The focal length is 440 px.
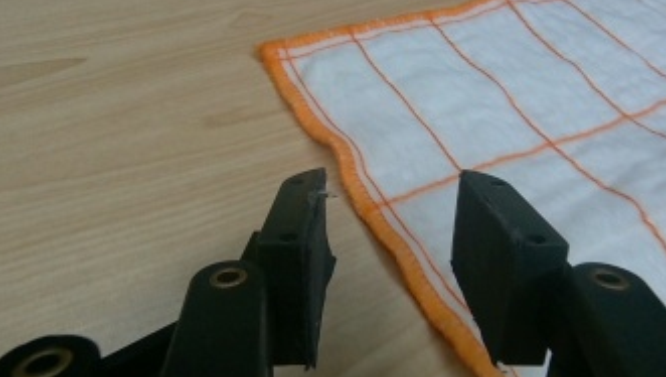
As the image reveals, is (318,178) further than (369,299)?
No

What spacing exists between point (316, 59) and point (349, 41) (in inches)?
0.83

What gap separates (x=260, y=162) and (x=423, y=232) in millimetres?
65

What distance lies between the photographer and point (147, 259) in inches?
5.44

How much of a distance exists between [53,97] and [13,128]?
0.73 inches

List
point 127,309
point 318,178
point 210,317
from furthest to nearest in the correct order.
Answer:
1. point 127,309
2. point 318,178
3. point 210,317

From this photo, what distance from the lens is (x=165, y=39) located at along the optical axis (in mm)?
200

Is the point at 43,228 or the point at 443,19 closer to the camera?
the point at 43,228

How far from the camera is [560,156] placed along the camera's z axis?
0.17 m

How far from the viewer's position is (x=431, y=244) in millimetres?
147

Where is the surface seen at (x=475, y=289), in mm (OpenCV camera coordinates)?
(30, 21, 89)

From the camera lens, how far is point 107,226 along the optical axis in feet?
0.47

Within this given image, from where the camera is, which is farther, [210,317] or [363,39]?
[363,39]

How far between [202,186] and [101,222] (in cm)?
3.3

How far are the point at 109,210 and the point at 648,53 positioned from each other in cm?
26.3

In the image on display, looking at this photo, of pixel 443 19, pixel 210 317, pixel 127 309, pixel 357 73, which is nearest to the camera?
pixel 210 317

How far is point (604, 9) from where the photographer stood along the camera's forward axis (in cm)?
24.5

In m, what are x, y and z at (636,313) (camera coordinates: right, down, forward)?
(0.042, 0.017, 0.058)

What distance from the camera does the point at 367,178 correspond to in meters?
0.16

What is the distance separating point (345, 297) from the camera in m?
0.14

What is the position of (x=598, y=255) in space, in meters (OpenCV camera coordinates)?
(0.094, 0.024, 0.149)

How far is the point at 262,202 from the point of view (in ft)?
0.50

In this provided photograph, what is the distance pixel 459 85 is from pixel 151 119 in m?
0.13
